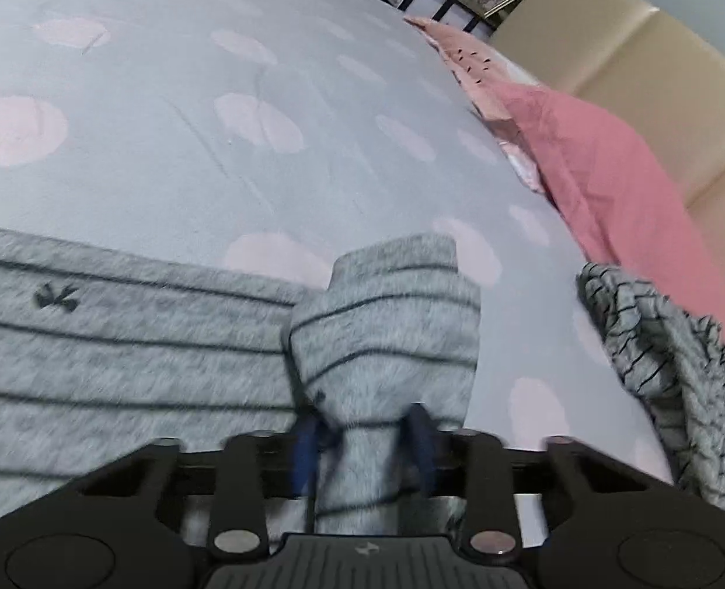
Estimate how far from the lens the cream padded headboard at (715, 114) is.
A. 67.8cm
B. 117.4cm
A.

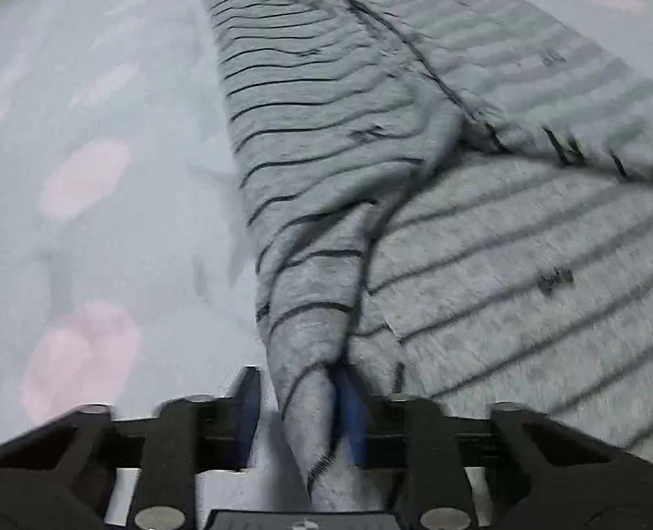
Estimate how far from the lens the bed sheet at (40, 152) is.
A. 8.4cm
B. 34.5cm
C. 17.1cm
B.

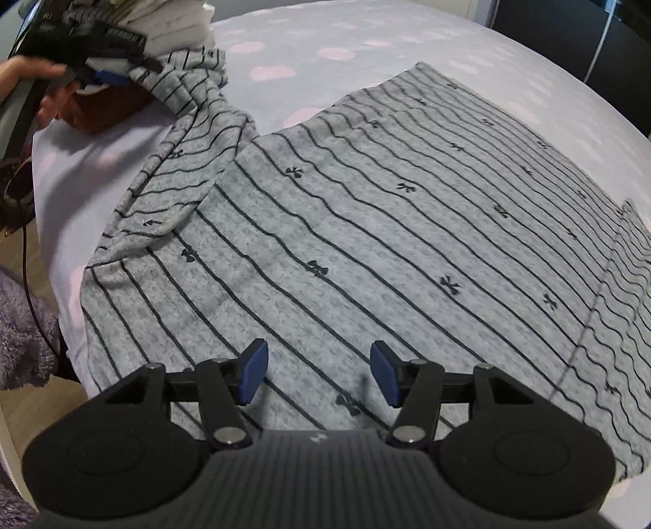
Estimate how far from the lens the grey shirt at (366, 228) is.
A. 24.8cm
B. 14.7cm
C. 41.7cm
A.

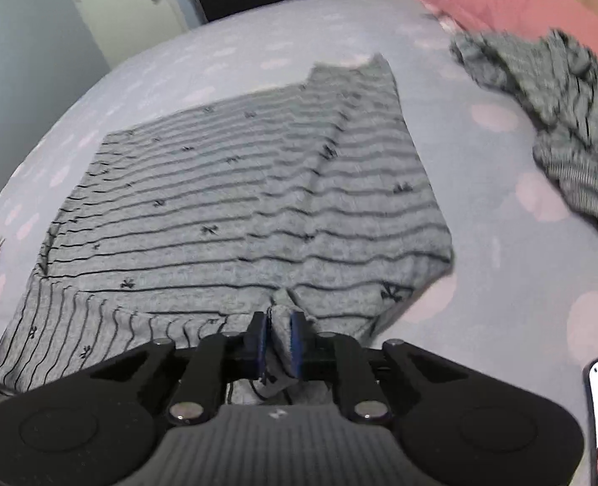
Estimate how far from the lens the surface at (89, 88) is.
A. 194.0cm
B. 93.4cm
A.

